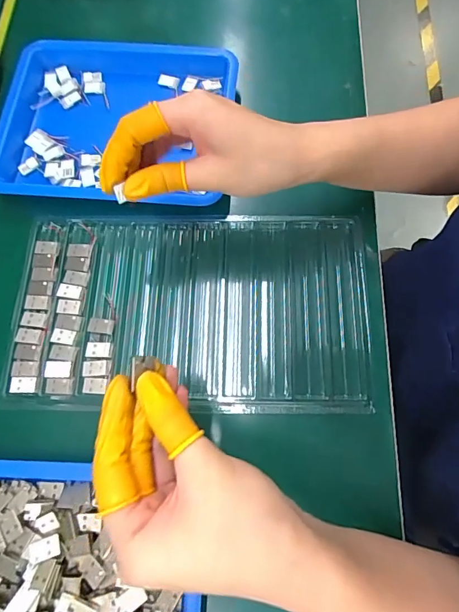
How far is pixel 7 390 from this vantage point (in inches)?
13.06

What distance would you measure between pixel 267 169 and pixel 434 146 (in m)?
0.139

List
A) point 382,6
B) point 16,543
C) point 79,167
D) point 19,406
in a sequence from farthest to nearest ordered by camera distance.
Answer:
point 382,6
point 79,167
point 19,406
point 16,543

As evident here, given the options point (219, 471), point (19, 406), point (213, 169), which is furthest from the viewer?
point (19, 406)

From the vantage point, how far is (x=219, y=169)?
23.7 cm

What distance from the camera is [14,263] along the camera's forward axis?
36.8 centimetres

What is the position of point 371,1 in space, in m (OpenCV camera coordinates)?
(0.513, -1.097, 1.315)

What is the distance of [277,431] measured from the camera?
1.094 feet

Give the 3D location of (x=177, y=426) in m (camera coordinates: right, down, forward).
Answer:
(-0.025, 0.058, 0.208)

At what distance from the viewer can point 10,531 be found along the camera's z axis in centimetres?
29.9

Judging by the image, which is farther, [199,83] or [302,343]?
[199,83]

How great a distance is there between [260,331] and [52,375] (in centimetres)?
16.9

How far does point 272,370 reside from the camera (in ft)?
1.086

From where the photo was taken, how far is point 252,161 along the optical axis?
23.3 centimetres

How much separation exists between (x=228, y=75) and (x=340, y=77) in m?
0.115

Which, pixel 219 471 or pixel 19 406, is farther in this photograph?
pixel 19 406

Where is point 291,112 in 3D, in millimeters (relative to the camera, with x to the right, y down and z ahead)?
(66, -206, 404)

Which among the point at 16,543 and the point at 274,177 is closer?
the point at 274,177

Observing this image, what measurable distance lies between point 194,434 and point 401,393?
17.8 cm

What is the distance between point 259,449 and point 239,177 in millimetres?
212

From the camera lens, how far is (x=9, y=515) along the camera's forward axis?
0.302 m

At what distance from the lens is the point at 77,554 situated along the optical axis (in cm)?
29.7

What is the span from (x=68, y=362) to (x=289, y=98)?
332 millimetres
